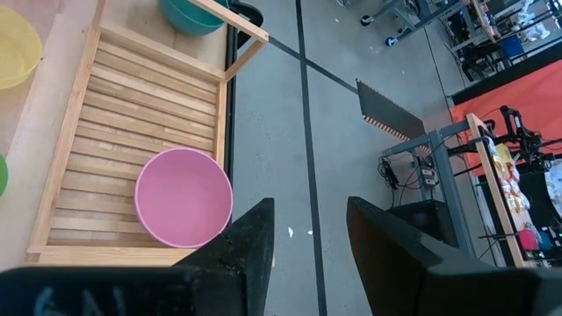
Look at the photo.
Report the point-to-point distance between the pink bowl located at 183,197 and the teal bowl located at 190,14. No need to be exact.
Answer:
It comes to 15 inches.
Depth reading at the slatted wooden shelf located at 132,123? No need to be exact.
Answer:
I'd estimate 19 inches.
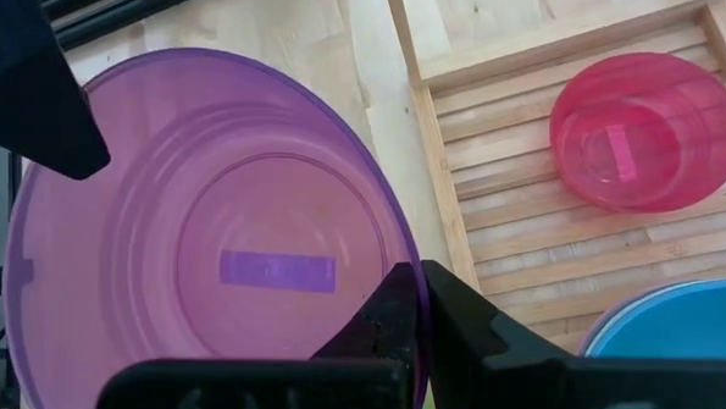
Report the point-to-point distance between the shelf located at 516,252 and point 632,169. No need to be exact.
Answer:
It comes to 4 inches.
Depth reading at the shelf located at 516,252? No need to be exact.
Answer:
I'd estimate 12 inches.
